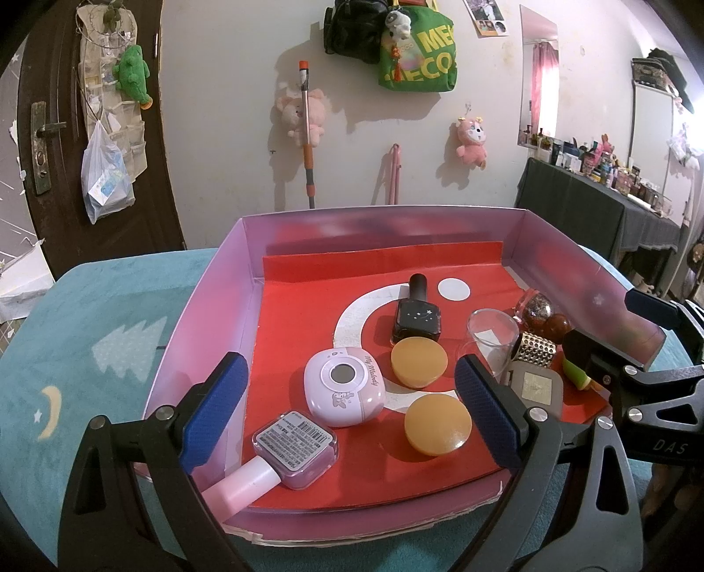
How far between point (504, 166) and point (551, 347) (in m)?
1.377

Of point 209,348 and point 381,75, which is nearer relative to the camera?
point 209,348

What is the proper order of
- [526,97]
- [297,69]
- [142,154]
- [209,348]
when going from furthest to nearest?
1. [526,97]
2. [297,69]
3. [142,154]
4. [209,348]

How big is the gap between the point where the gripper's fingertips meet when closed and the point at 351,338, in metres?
0.072

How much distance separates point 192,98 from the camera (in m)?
0.837

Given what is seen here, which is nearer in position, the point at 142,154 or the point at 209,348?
the point at 209,348

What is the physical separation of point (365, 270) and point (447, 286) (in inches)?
3.19

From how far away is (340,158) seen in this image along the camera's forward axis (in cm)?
110.1

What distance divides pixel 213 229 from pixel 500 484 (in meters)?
1.408

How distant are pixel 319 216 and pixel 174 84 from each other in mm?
1225

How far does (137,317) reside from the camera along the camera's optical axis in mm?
213

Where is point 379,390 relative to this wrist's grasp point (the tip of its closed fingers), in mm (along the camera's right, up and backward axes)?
(17, -26, -11)

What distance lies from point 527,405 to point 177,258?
39.4cm

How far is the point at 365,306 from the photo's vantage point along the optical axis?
231 millimetres

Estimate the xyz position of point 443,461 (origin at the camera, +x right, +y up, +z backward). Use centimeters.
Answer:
(5.2, -9.9, -11.8)

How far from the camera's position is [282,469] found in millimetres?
98

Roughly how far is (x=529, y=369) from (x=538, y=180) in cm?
138.7

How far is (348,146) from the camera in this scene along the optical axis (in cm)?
107.1

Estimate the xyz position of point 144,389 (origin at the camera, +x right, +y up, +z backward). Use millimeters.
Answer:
(-156, -82, -150)

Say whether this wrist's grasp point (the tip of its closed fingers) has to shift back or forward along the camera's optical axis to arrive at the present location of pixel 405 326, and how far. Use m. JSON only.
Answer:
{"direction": "forward", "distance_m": 0.053}

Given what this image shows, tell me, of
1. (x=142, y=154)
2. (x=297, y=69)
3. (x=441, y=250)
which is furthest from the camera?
(x=297, y=69)

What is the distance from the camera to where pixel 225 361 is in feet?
0.318

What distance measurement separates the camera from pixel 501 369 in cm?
15.8

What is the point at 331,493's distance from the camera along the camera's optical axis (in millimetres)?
105

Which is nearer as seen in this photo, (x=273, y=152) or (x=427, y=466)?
(x=427, y=466)

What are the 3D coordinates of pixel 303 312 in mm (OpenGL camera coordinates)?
(-39, -26, -224)

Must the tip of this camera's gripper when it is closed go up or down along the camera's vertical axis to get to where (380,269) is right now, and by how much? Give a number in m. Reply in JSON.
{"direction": "up", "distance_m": 0.046}
